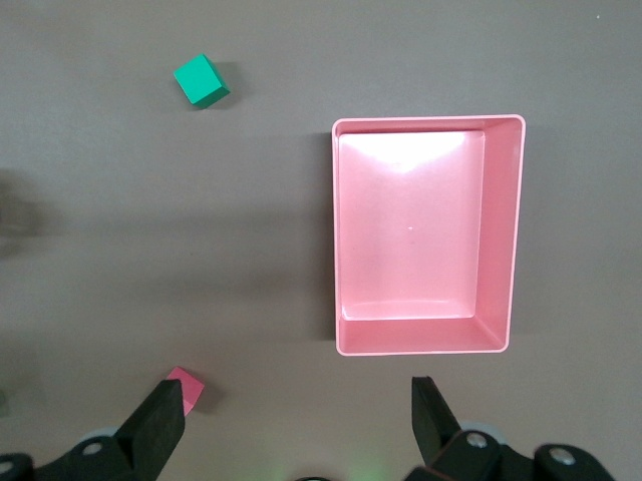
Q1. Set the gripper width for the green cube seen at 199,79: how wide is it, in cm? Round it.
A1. 5 centimetres

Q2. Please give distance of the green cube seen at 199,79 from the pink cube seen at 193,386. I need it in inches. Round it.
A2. 19 inches

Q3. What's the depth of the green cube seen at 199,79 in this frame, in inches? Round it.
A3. 20 inches

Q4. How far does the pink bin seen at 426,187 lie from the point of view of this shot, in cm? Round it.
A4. 59 centimetres

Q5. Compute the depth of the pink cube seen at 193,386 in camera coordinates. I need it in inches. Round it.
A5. 26 inches

